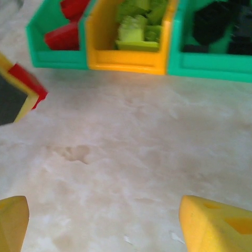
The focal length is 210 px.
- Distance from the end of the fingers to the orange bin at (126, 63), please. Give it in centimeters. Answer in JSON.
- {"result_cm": 24.3}
